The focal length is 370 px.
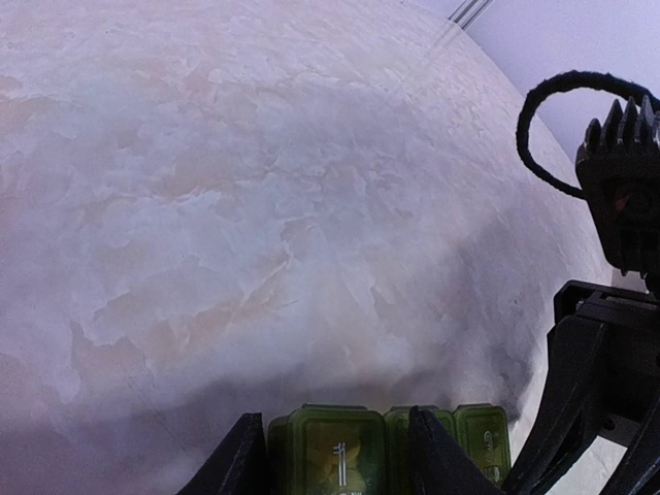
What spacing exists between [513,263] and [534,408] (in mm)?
96

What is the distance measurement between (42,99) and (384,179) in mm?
168

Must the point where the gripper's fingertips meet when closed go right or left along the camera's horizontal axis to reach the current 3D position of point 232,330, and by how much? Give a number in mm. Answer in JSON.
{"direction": "left", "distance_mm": 32}

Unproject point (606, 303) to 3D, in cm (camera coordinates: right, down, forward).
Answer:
(11.0, 2.2, 11.5)

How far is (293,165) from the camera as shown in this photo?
0.522 ft

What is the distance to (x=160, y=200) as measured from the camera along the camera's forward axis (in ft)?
0.39

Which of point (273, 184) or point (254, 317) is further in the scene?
point (273, 184)

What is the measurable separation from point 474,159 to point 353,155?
0.13 metres

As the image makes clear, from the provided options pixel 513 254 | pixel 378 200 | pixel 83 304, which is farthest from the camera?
pixel 513 254

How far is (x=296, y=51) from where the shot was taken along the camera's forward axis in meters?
0.21

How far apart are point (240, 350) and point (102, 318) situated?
44mm

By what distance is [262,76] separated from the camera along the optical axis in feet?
0.59

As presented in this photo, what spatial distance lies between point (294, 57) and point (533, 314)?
22.2cm

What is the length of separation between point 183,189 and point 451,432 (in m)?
0.12

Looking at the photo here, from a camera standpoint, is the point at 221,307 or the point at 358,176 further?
the point at 358,176

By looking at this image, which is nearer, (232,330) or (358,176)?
(232,330)

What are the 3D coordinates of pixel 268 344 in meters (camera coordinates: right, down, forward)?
(-0.020, 0.031, 0.114)

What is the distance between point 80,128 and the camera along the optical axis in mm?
112

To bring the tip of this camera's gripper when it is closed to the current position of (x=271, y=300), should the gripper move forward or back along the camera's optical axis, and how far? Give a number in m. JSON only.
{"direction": "forward", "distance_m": 0.028}

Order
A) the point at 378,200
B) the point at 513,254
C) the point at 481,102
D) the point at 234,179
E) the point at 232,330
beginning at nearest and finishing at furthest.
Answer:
1. the point at 232,330
2. the point at 234,179
3. the point at 378,200
4. the point at 513,254
5. the point at 481,102

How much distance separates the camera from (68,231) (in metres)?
0.10

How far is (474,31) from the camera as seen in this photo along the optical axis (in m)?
0.61

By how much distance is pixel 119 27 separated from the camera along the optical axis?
14.5 cm

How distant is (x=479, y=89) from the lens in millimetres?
384

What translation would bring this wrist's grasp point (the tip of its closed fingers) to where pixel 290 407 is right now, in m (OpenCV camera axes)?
(-0.014, 0.000, 0.013)

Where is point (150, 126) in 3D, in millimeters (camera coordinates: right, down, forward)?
(-73, -49, 129)

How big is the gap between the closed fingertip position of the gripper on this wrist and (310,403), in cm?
1.9
